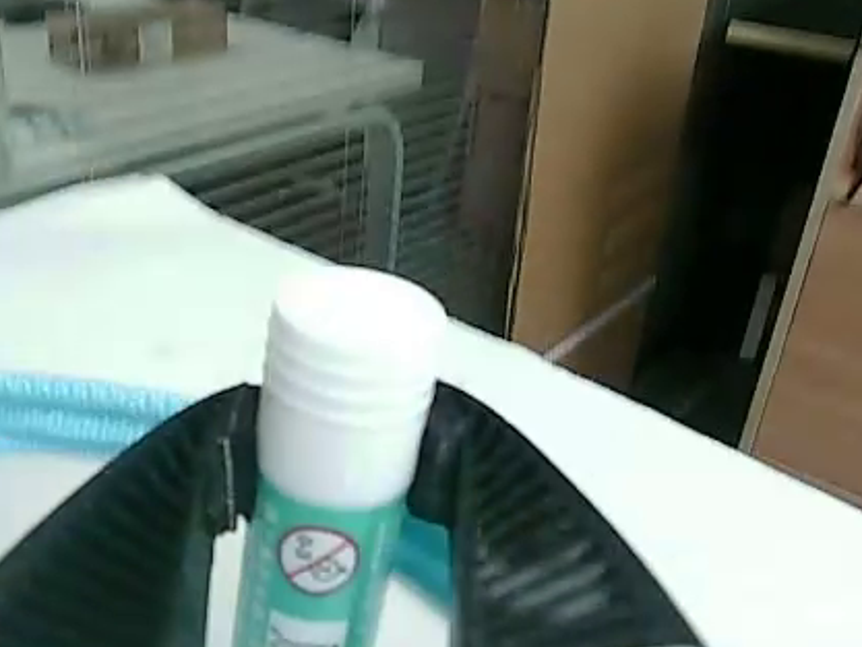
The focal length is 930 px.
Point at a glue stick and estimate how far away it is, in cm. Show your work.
Location: (356, 335)
Endpoints: (260, 475), (404, 502)
Size in the image = sqrt((404 - 260)^2 + (502 - 475)^2) = 147 px
Real size ≈ 2.0 cm
Depth = focal length * real size / size in the image = 930 * 2.0 / 147 = 12.7 cm
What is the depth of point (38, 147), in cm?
74.8
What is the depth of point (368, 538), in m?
0.126
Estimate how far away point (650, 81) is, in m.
1.354
